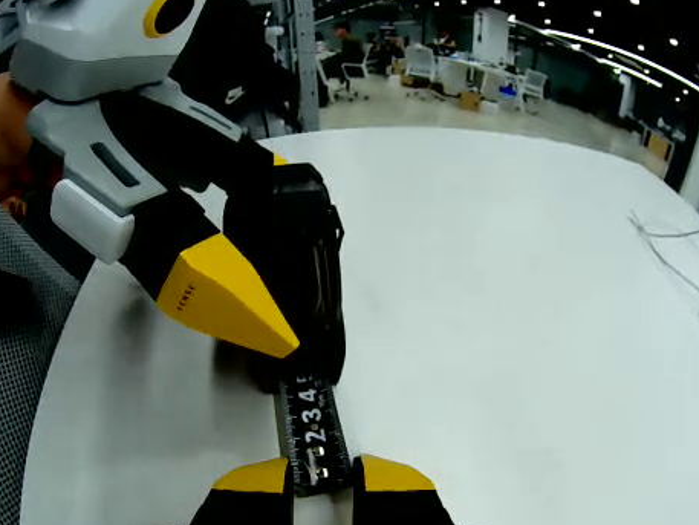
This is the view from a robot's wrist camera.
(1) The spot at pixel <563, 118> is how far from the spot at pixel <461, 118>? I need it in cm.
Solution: around 229.7 centimeters
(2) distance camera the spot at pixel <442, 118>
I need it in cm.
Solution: around 298.7 centimeters
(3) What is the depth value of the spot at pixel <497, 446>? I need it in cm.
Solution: around 12.1 centimeters
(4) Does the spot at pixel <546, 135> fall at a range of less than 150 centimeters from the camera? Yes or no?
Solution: no
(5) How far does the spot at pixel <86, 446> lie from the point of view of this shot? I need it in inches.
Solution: around 4.2 inches
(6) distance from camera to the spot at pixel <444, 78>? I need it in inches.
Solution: around 136.3 inches
